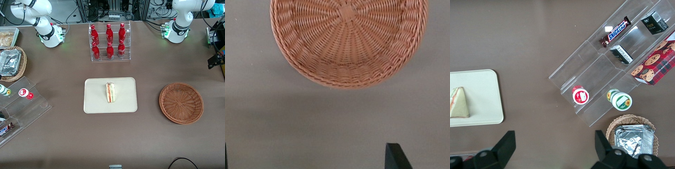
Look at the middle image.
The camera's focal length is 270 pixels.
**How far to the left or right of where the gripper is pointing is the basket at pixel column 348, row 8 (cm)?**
About 5.6cm right.

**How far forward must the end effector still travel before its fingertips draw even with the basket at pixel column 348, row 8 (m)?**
The basket at pixel column 348, row 8: 0.397m.

